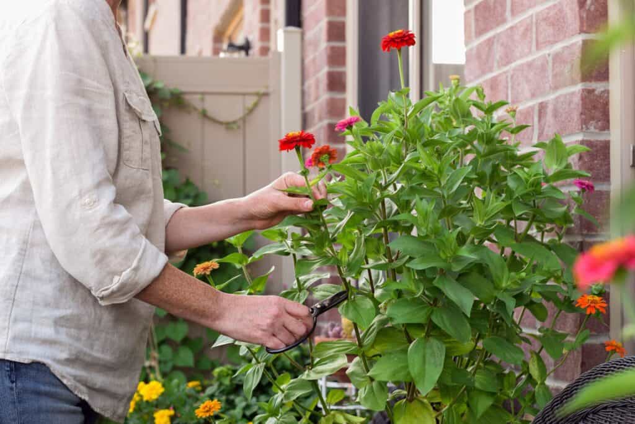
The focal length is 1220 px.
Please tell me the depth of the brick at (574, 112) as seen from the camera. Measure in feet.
8.9 ft.

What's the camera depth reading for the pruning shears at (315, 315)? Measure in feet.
8.0 ft.

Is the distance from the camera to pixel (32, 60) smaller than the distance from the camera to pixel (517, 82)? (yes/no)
Yes.

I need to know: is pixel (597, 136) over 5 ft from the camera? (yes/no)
Yes.

